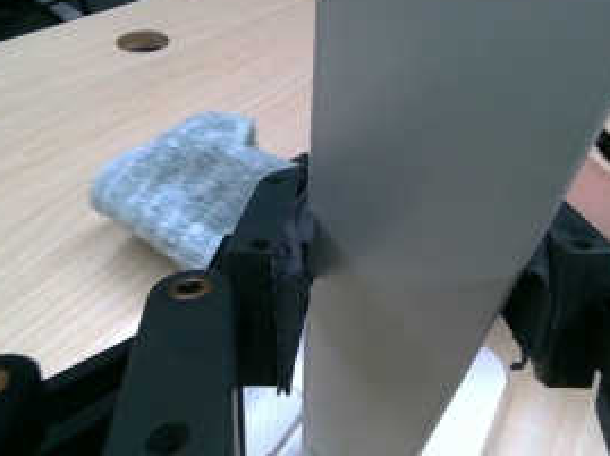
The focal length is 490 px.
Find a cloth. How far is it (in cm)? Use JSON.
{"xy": [173, 189], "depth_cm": 25.5}
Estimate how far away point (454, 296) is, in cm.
8.8
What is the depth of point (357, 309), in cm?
10.7
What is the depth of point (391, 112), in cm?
7.1
